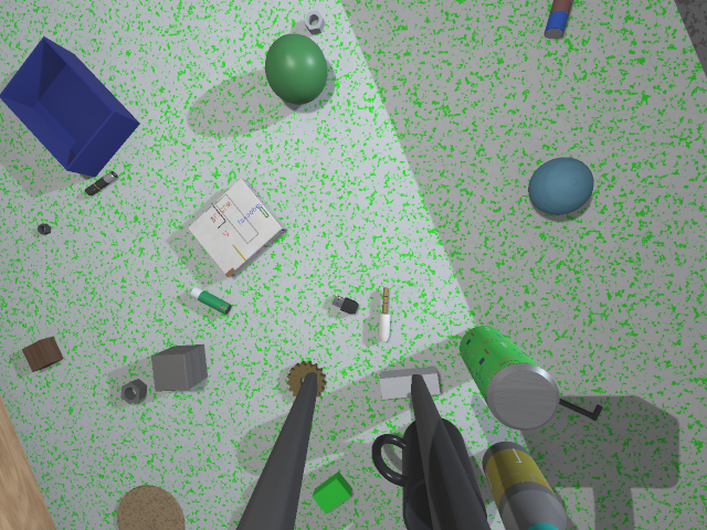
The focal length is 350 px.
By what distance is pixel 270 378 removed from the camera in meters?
0.432

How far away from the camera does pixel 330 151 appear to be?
1.332 feet

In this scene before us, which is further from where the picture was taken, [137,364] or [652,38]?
[137,364]

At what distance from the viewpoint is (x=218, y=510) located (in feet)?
1.481

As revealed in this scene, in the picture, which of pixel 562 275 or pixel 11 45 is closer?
pixel 562 275

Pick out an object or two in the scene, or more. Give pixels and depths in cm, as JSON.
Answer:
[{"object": "gear", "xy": [301, 373], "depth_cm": 41.7}, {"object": "can", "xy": [509, 380], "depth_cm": 26.3}, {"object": "block", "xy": [401, 381], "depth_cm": 38.6}, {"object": "bottle", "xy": [521, 489], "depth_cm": 32.1}, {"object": "ball", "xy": [560, 186], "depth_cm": 32.4}, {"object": "plug", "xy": [346, 304], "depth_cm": 40.3}]

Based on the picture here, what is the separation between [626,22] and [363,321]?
1.382 ft

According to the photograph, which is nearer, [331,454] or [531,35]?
[531,35]

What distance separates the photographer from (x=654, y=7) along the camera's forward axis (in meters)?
0.353

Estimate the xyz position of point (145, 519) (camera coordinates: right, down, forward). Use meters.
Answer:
(-0.279, 0.341, 0.462)

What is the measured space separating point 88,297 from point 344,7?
0.485 meters

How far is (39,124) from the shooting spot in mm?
436

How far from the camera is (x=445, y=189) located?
0.391 m

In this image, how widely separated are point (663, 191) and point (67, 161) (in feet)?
2.222

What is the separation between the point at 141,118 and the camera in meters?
0.436

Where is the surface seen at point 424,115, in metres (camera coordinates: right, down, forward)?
(0.080, -0.169, 0.389)

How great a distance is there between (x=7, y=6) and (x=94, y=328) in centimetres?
43.8

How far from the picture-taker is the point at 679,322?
0.366m
